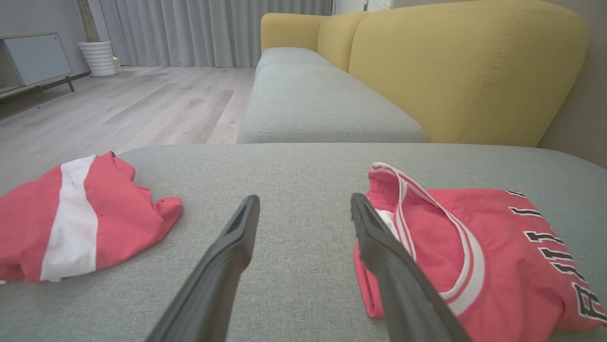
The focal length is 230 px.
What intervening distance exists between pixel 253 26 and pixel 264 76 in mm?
2688

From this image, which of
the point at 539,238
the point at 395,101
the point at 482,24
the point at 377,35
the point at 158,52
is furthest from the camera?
the point at 158,52

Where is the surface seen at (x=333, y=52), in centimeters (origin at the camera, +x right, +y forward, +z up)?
(23.5, 183.5, 102.4)

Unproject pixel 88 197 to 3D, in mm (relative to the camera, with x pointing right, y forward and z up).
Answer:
(-229, 238, -18)

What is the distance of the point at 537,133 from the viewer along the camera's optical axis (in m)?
0.641

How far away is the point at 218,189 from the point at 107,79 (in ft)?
10.639

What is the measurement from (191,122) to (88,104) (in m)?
1.016

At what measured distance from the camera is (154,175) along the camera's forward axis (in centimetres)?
34.7

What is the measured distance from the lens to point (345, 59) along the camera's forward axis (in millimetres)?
1570

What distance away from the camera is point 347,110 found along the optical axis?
69.9 centimetres

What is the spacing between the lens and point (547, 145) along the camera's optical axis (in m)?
0.663

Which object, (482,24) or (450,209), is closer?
(450,209)

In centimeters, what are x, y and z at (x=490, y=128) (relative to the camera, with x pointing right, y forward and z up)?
(50.8, 61.6, 14.2)

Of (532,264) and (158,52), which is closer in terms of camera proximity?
(532,264)

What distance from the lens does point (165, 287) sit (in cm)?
20.2

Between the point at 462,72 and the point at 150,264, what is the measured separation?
782 mm

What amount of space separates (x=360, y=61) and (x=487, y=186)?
1189 mm

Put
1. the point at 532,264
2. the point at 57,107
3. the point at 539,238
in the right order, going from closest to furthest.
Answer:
the point at 532,264 < the point at 539,238 < the point at 57,107

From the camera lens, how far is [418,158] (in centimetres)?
41.3

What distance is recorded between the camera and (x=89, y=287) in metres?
0.198

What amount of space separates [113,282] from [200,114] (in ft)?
5.504

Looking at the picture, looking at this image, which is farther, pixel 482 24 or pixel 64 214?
pixel 482 24

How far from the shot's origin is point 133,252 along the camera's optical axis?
0.221m
